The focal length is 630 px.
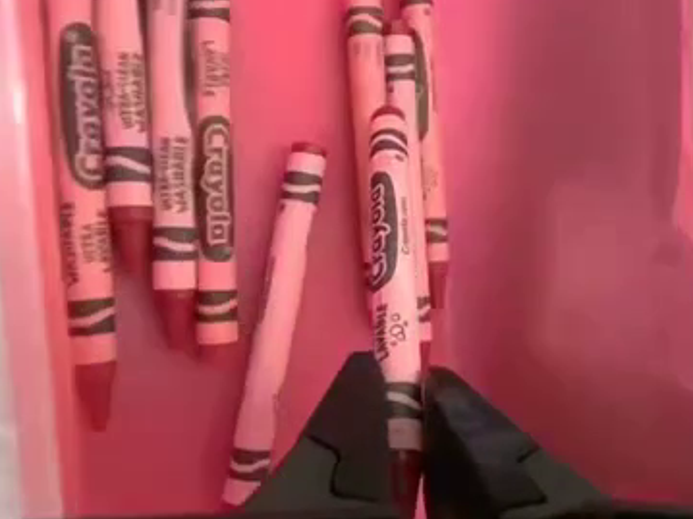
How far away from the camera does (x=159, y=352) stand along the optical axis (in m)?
0.116

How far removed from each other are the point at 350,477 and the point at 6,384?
2.72 inches

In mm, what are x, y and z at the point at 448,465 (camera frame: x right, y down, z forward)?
(13, 26, 77)

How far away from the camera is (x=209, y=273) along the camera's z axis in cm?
11.7

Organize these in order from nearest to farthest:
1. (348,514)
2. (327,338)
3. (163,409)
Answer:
1. (348,514)
2. (163,409)
3. (327,338)

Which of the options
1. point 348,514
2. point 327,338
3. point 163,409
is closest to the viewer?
point 348,514

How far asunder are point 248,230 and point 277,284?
13 millimetres

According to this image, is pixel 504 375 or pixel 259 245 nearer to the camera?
pixel 259 245

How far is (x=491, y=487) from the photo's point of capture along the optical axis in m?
0.064

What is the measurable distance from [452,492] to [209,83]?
83 millimetres

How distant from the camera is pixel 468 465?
0.230 ft

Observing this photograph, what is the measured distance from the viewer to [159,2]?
11.3 cm

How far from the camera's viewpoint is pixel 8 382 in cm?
10.3

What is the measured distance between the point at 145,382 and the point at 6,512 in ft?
0.101

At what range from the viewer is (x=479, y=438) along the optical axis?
0.074 metres

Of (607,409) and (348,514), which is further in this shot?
(607,409)

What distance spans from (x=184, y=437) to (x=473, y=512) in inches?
2.66

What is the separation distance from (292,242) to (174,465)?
0.049 metres

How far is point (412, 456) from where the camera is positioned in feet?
0.301

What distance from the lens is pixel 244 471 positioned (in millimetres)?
121

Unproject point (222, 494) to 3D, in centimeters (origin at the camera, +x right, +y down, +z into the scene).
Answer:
(-2.5, 4.7, 12.2)

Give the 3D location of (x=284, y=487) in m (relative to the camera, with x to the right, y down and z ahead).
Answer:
(-0.006, 0.023, 0.062)

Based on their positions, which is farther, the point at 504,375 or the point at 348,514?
the point at 504,375
